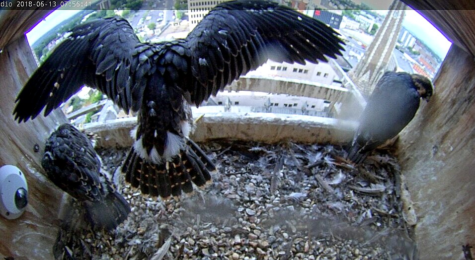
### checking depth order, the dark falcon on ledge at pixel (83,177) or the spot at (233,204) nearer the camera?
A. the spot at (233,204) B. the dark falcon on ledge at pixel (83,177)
B. the dark falcon on ledge at pixel (83,177)

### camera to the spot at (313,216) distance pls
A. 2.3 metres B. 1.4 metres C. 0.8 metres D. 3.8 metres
B. 1.4 metres

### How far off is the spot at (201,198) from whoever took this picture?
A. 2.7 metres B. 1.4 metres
B. 1.4 metres

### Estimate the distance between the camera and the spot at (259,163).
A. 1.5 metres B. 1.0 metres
A. 1.5 metres

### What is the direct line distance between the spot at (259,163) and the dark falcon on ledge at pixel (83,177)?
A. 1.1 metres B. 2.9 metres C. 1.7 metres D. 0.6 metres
D. 0.6 metres

